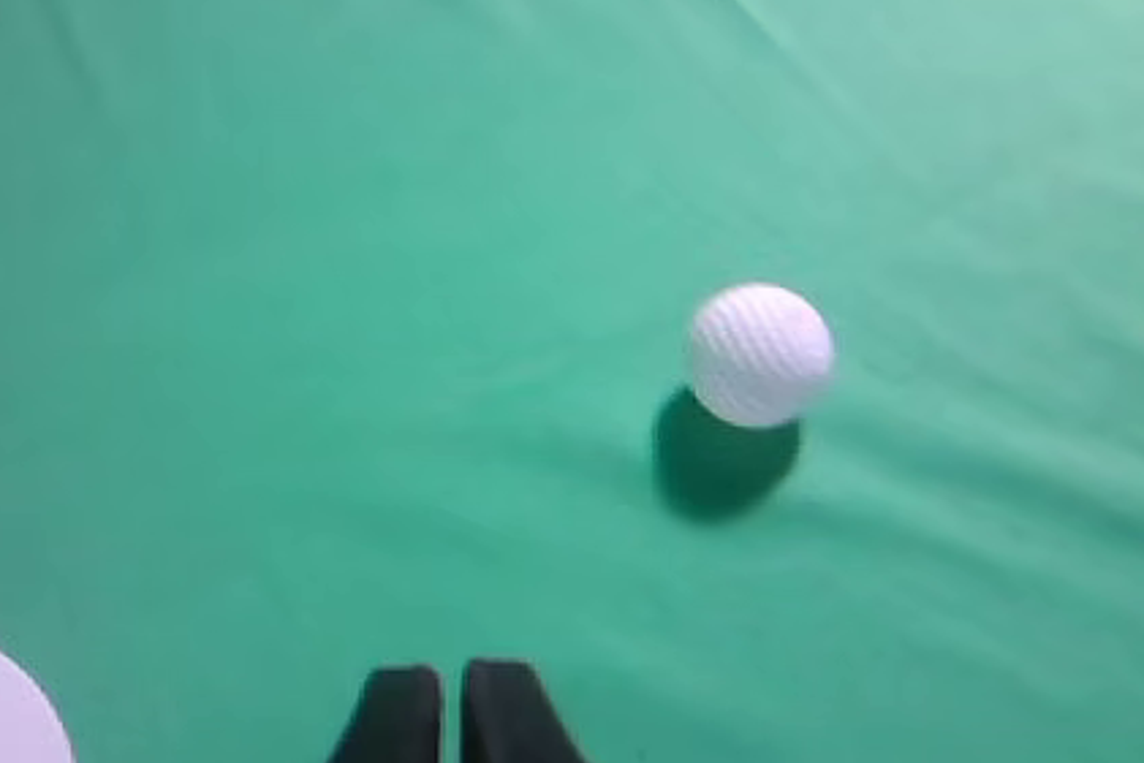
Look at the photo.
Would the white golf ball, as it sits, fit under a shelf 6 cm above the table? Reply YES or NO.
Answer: YES
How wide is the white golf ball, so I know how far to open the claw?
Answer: 3.7 cm
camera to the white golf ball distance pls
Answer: 35.4 cm
